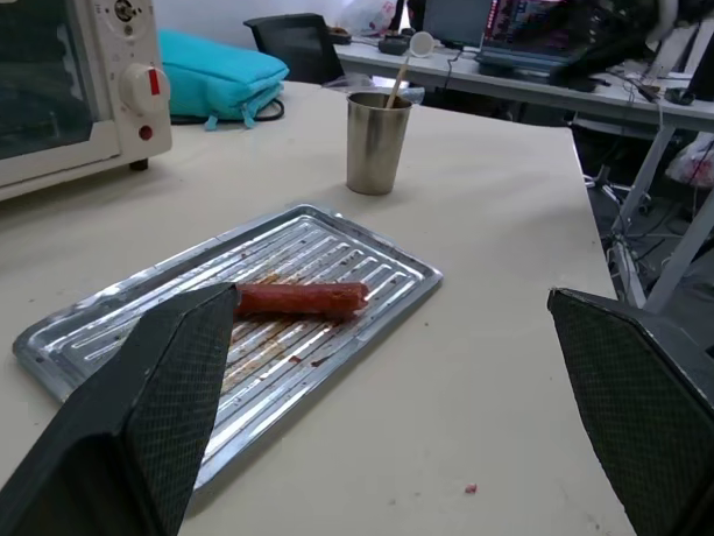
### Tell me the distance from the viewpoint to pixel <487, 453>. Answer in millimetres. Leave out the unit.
207

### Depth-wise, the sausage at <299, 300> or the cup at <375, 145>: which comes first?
sausage

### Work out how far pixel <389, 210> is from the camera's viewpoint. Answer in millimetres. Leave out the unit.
436

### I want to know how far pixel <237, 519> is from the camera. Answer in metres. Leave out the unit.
0.174

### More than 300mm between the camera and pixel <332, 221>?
yep

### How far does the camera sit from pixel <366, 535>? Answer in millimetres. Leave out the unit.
172

